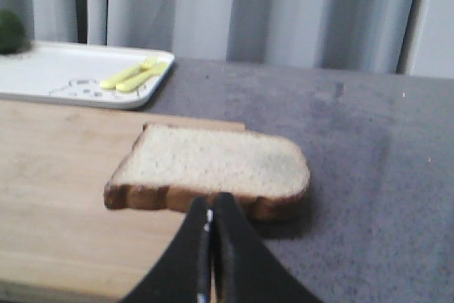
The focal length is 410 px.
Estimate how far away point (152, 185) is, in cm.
27.2
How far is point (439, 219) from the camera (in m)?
0.31
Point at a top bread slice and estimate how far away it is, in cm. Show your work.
Pixel: (174, 164)
Edge pixels: (120, 165), (308, 179)
Span in the image = sqrt((308 - 120)^2 + (179 - 165)^2) = 189 px
Physical span: about 13.5 cm
Distance = focal length * physical span / span in the image = 410 * 13.5 / 189 = 29.3 cm
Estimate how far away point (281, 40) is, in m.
0.76
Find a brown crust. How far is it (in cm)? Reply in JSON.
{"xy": [138, 196], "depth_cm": 27.1}
